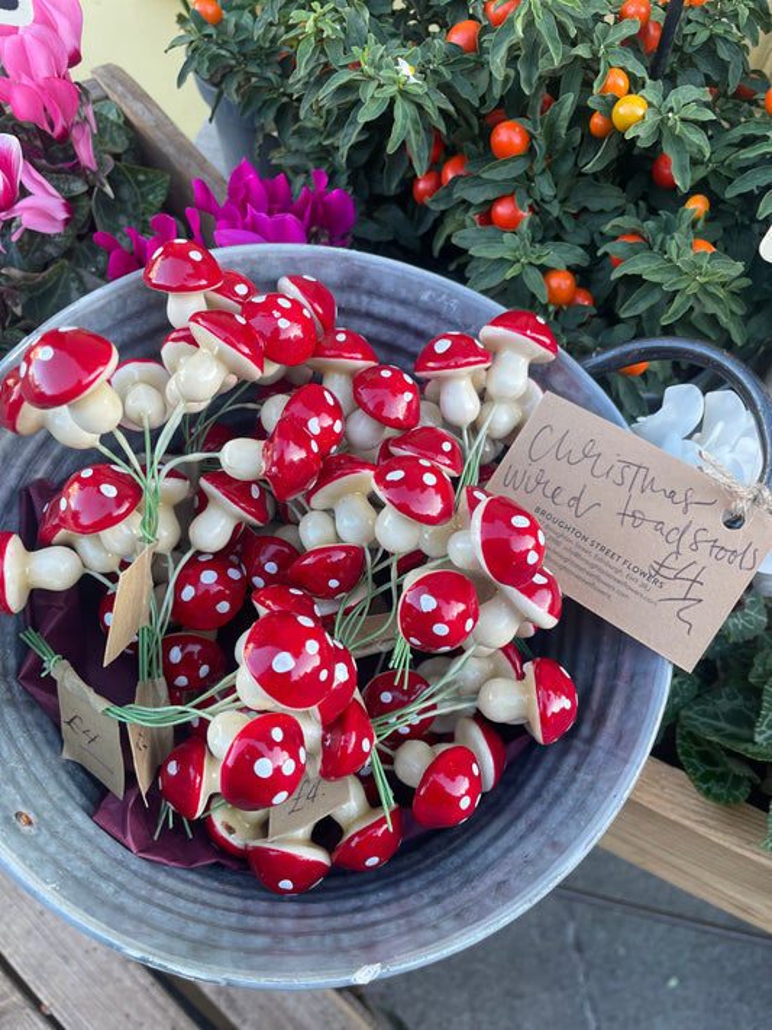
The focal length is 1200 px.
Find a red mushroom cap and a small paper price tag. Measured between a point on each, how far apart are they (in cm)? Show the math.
Red mushroom cap: at (65, 367), depth ~ 40.4 cm
Small paper price tag: at (89, 729), depth ~ 43.6 cm
Difference across the image ~ 12.7 cm
Depth difference = 43.6 - 40.4 = 3.2 cm
Distance = sqrt(difference across the image**2 + depth difference**2) = sqrt(12.7**2 + 3.2**2) = 13.1 cm
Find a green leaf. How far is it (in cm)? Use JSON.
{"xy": [713, 768], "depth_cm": 58.2}
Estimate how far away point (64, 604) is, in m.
0.463
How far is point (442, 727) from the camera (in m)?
0.476
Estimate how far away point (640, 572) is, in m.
0.453
